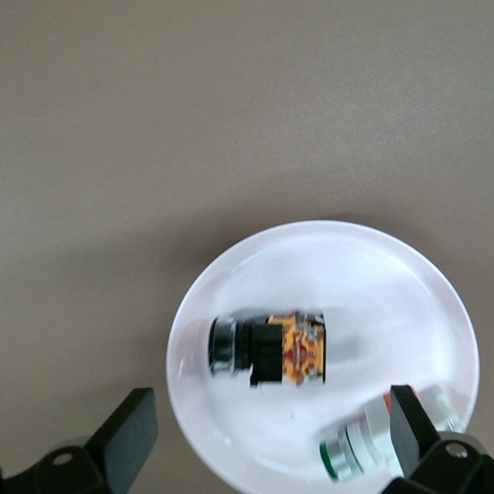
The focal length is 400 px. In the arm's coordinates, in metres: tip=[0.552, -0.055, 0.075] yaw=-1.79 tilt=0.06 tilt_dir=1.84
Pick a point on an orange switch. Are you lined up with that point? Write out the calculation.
Orange switch: at (271, 351)
Going straight down, the gripper lands at: (285, 336)
Error right in the image ≈ -0.007 m
Error up in the image ≈ -0.008 m
Image right, in the arm's axes = (cos(yaw), sin(yaw)) = (cos(-1.79), sin(-1.79)) = (-0.217, -0.976)
Image up, in the arm's axes = (-sin(yaw), cos(yaw)) = (0.976, -0.217)
Move = error right × image right + error up × image up = -0.007 × (-0.217, -0.976) + (-0.008) × (0.976, -0.217) = (-0.006, 0.009) m
Goal = tip + move = (0.552, -0.055) + (-0.006, 0.009) = (0.546, -0.046) m
Length of the move = √((-0.006)² + 0.009²) = 0.011 m
Lined up (within 0.02 m)? 0.011 < 0.02, so yes
